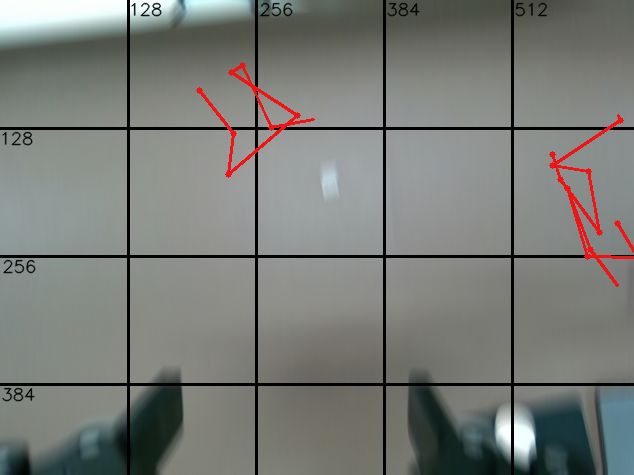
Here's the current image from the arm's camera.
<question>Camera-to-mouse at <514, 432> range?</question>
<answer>564mm</answer>
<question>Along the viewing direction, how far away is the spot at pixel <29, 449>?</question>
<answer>633mm</answer>
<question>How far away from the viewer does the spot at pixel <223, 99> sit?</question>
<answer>591mm</answer>
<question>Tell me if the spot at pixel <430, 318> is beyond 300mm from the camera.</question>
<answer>yes</answer>
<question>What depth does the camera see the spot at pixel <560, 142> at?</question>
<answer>567mm</answer>
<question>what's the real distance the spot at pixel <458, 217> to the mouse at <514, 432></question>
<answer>331mm</answer>
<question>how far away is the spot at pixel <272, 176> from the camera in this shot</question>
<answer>593mm</answer>
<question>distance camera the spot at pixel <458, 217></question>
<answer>581mm</answer>
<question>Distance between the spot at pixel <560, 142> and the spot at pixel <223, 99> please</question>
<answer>513mm</answer>
